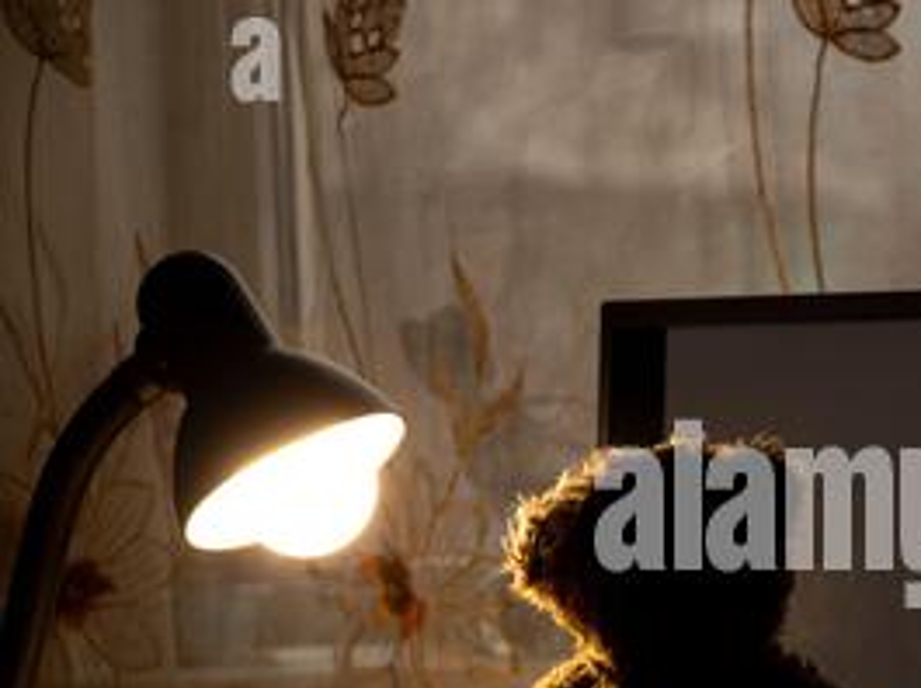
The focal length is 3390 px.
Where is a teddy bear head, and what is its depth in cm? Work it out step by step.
Location: (641, 588)
Edges: (509, 529), (783, 606)
Size in the image = sqrt((783 - 509)^2 + (606 - 529)^2) = 285 px
Actual size: about 13.6 cm
Distance from the camera = focal length * actual size / size in the image = 3390 * 13.6 / 285 = 161.8 cm
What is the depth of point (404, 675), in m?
2.098
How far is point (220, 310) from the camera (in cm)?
174.6
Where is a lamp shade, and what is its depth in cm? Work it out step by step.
Location: (258, 418)
Edges: (161, 262), (338, 547)
Size in the image = sqrt((338 - 161)^2 + (547 - 262)^2) = 335 px
Actual size: about 17.3 cm
Distance from the camera = focal length * actual size / size in the image = 3390 * 17.3 / 335 = 175.1 cm
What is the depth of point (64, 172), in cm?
214.3
